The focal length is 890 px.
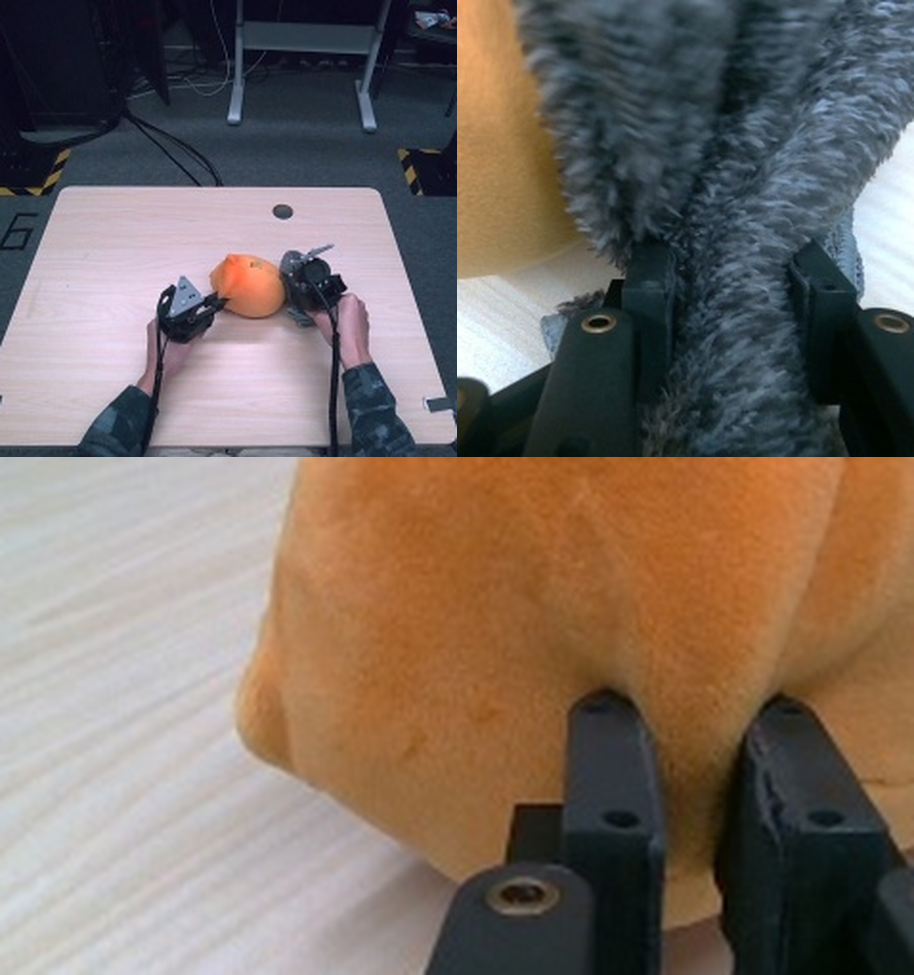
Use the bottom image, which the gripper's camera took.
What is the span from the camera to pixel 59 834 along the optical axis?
0.628 ft

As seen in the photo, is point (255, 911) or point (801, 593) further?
point (255, 911)

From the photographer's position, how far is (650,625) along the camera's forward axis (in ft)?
0.293

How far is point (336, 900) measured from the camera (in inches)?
6.65

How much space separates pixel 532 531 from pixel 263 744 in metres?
0.063

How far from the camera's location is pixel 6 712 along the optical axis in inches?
8.83

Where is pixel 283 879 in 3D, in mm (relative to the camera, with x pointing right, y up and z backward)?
(-32, -31, -175)

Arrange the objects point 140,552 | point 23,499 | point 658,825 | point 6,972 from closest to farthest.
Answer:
point 658,825, point 6,972, point 140,552, point 23,499

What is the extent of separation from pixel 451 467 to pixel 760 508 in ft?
0.119

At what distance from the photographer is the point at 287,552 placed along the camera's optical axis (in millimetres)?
118

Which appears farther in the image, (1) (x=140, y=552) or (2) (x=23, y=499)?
(2) (x=23, y=499)

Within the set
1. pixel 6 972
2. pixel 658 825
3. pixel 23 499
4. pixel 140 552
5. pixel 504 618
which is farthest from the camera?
pixel 23 499

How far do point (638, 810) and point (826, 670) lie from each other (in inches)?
1.33

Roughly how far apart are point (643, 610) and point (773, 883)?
0.031m

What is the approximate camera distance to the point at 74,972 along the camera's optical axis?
0.542 ft

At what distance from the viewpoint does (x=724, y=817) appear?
9.3 centimetres

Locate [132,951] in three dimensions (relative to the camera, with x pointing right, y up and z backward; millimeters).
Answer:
(-56, -42, -167)

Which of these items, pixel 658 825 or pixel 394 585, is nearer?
pixel 658 825

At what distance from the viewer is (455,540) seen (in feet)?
0.372

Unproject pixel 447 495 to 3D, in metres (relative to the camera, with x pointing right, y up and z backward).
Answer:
(-0.001, 0.028, -0.113)

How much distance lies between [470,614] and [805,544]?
0.039m

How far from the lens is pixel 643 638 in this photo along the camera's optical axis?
90mm

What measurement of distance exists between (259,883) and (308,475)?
0.290ft
